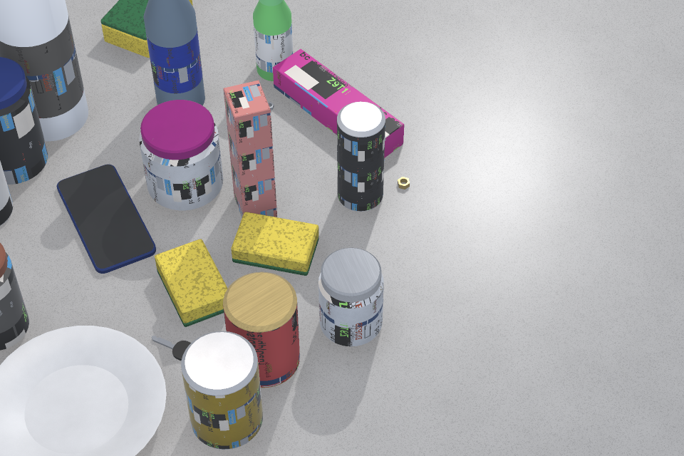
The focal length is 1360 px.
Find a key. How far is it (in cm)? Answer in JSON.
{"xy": [175, 348], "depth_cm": 144.6}
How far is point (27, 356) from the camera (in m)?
1.426
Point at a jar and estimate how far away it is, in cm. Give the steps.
Pixel: (350, 297)
Opposite edges: (351, 248), (351, 345)
Size in the image = 345 - 248 = 97 px
True size ≈ 10.7 cm
Distance = focal length * true size / size in the image = 1360 * 10.7 / 97 = 150.0 cm
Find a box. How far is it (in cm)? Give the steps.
Pixel: (326, 95)
Opposite edges: (324, 124), (352, 86)
Size in the image = sqrt((352 - 324)^2 + (124 - 86)^2) = 47 px
True size ≈ 5.8 cm
Distance = focal length * true size / size in the image = 1360 * 5.8 / 47 = 167.8 cm
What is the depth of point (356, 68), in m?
1.717
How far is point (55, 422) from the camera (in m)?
1.388
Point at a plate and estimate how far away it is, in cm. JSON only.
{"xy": [80, 395], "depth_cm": 140.9}
